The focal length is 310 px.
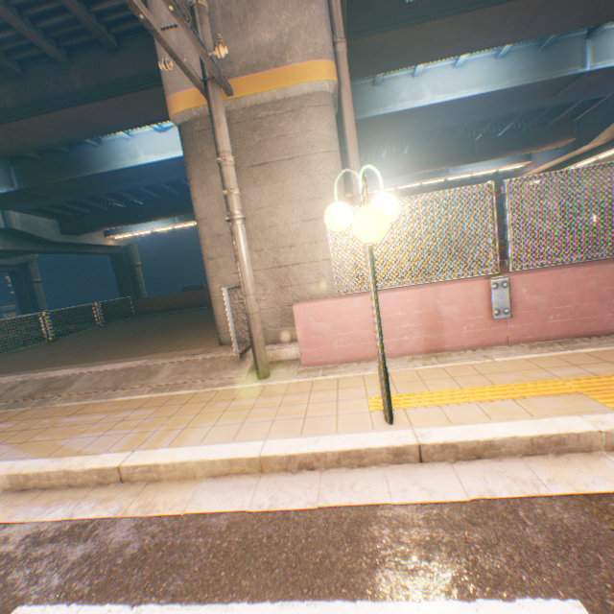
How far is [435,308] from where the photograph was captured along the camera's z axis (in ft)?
14.5

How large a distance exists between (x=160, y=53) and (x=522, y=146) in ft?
89.6

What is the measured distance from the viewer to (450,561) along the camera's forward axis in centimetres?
178

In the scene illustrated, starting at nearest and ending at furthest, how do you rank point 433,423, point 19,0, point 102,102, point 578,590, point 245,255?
1. point 578,590
2. point 433,423
3. point 245,255
4. point 19,0
5. point 102,102

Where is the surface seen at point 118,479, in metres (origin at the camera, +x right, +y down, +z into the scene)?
(-1.80, 1.64, 2.93)

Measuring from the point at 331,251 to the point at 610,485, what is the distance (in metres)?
3.45

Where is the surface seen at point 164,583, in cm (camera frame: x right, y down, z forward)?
(-88, 172, 191)

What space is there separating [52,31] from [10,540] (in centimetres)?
1316

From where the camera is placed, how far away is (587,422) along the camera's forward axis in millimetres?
2492

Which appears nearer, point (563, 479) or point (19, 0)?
point (563, 479)

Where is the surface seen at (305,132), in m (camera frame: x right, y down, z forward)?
(-0.03, -3.21, 5.66)

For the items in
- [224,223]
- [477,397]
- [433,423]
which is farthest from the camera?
[224,223]

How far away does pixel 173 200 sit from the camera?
27078mm

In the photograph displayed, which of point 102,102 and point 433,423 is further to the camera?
point 102,102

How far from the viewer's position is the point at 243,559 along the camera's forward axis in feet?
6.51

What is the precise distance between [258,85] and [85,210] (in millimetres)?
29313

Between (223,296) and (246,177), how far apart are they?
94.3 inches

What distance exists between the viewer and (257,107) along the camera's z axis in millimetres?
5688

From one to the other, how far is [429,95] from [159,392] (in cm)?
1615

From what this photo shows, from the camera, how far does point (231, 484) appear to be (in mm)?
2697

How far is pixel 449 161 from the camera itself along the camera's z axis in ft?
79.6

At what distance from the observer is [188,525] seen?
2336mm

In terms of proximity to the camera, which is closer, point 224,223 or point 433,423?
point 433,423
